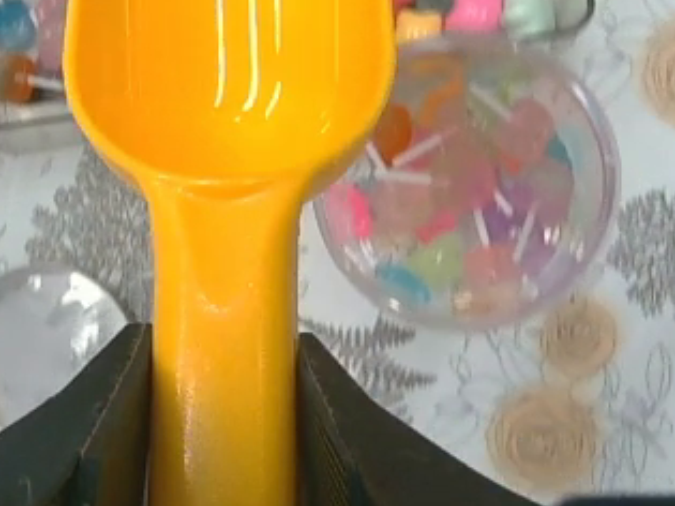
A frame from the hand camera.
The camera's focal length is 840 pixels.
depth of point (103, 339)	35.1 centimeters
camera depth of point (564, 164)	30.9 centimeters
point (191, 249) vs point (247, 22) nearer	Point (191, 249)
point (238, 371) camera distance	12.3 centimeters
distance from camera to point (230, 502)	11.8 centimeters
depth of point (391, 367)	33.7 centimeters
